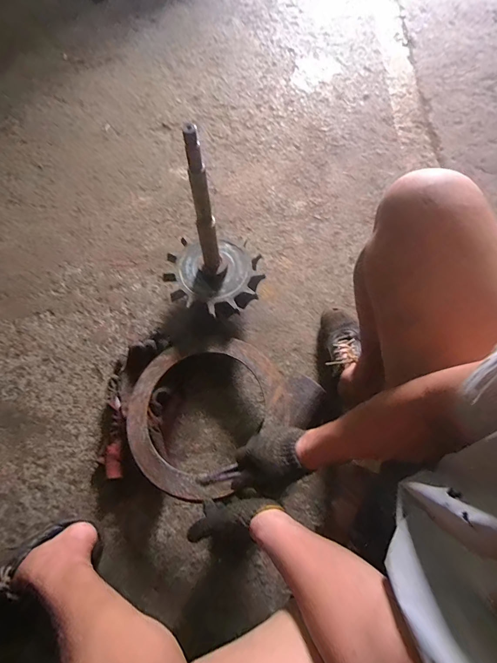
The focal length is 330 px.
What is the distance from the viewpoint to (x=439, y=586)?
30.8 cm

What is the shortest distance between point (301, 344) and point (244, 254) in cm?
27.0

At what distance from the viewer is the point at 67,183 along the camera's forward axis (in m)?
1.049

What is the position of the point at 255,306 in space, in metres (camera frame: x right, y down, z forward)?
(0.018, -0.067, 0.883)

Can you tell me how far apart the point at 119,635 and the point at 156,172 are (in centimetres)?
110.2

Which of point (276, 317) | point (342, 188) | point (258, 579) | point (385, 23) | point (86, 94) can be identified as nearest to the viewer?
point (258, 579)

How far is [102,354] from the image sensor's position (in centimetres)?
85.3

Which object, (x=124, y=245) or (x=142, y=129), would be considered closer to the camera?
(x=124, y=245)

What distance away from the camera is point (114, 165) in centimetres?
105.6

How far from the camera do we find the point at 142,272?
0.930m

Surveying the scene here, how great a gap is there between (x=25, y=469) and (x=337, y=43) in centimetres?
178.1

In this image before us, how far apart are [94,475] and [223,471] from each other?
0.370 metres

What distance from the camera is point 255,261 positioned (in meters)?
0.799

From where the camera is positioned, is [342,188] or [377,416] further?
[342,188]

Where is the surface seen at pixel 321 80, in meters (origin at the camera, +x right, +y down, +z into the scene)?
(0.269, -0.925, 1.221)

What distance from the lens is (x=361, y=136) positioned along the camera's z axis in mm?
1123

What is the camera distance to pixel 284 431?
0.592 m

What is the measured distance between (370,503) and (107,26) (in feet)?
6.120

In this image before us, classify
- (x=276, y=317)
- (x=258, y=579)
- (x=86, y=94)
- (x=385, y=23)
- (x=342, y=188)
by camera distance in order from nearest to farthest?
1. (x=258, y=579)
2. (x=276, y=317)
3. (x=342, y=188)
4. (x=86, y=94)
5. (x=385, y=23)

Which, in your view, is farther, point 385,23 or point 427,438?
point 385,23

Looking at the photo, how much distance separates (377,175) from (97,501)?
1201mm

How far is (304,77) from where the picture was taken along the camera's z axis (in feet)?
4.022

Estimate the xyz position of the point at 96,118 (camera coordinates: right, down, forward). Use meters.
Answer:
(-0.521, -0.728, 1.132)
